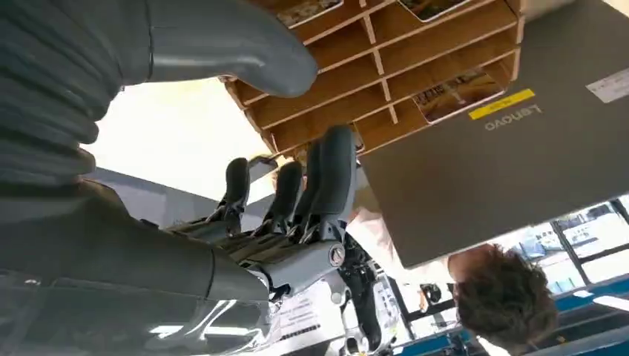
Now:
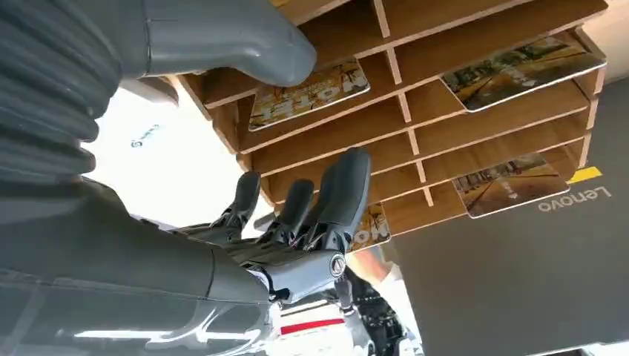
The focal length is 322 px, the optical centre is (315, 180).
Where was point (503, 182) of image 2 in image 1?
[453, 92]
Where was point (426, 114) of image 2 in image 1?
[388, 32]
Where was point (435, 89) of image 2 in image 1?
[394, 13]
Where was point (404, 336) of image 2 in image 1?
[377, 280]
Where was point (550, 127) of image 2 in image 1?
[488, 43]
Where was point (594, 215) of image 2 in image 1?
[528, 128]
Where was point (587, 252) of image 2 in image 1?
[522, 158]
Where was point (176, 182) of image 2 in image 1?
[155, 133]
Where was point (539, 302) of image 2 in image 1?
[486, 202]
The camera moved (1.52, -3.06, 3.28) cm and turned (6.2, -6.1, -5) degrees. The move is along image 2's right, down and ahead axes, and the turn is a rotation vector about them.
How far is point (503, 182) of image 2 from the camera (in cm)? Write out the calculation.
Match in image 1: (453, 92)
Lens distortion: small
Without the rotation = (453, 92) rotated by (-6.2, 6.1, 5) degrees = (498, 139)
Parallax in y = 139 - 182 = -43 px
Pixels from centre = 139 - 180 = -41 px
Depth = (focal length * move down - pixels from centre * move ahead) / parallax = (322 * (-3.06) - (-41) * 3.28) / (-43) = (-985.32 - (-134.48)) / (-43) = -850.84 / (-43) = 19.8 cm
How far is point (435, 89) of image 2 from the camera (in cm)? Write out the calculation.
Match in image 1: (394, 13)
Lens distortion: small
Without the rotation = (394, 13) rotated by (-6.2, 6.1, 5) degrees = (439, 59)
Parallax in y = 59 - 89 = -30 px
Pixels from centre = 59 - 180 = -121 px
Depth = (focal length * move down - pixels from centre * move ahead) / parallax = (322 * (-3.06) - (-121) * 3.28) / (-30) = (-985.32 - (-396.88)) / (-30) = -588.44 / (-30) = 19.6 cm
